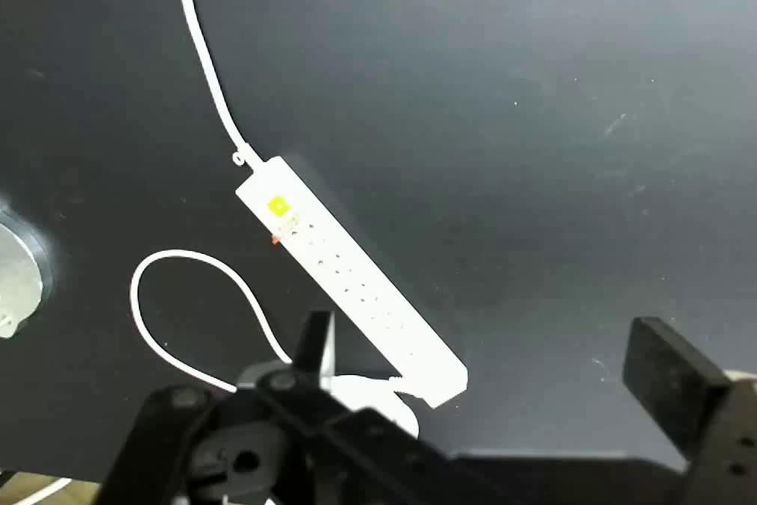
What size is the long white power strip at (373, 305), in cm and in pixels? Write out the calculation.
Physical size ≈ 32.4 cm
Edge pixels: (254, 171), (454, 396)
Size in pixels = √((454 − 254)² + (396 − 171)²) = 301 px
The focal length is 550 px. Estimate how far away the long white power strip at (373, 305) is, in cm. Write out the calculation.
Distance from the camera = focal length × physical size ÷ size in pixels = 550 × 32.4 ÷ 301 = 59.2 cm
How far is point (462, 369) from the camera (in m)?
0.62
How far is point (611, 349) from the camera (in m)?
0.60
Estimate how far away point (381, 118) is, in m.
0.55
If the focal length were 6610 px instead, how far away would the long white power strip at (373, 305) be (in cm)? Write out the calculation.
Distance from the camera = focal length × physical size ÷ size in pixels = 6610 × 32.4 ÷ 301 = 711.5 cm
